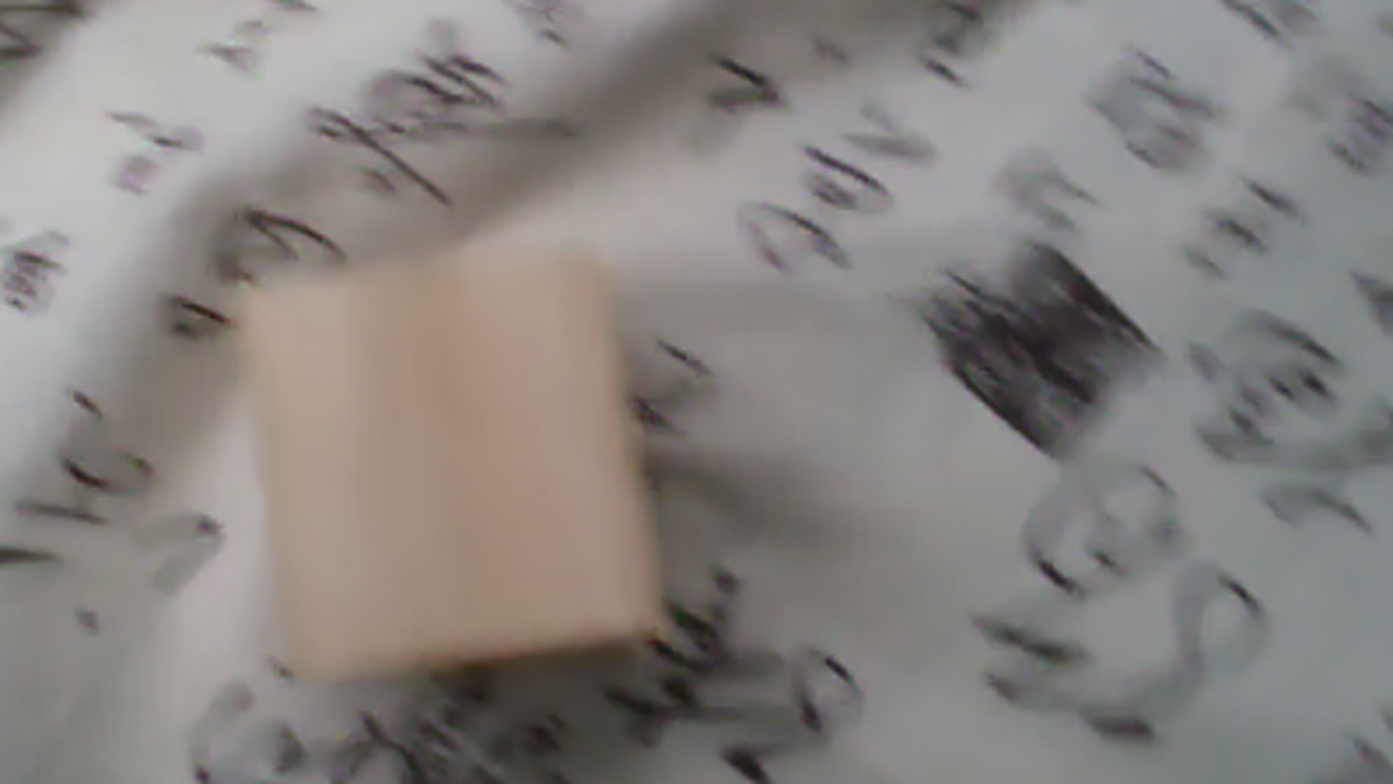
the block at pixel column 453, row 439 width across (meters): 0.058
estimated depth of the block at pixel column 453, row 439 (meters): 0.243
